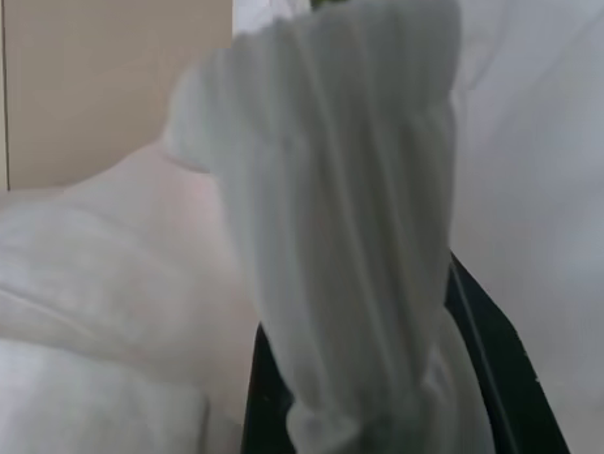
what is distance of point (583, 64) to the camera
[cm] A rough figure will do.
Close to 14 cm.
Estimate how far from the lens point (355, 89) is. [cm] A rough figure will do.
Maybe 6 cm.
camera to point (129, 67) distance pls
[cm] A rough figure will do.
Its depth is about 20 cm.
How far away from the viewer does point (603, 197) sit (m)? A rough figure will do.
It's roughly 0.14 m from the lens.
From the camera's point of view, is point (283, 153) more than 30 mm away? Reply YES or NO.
YES.
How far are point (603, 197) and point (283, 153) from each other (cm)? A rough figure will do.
Roughly 11 cm.
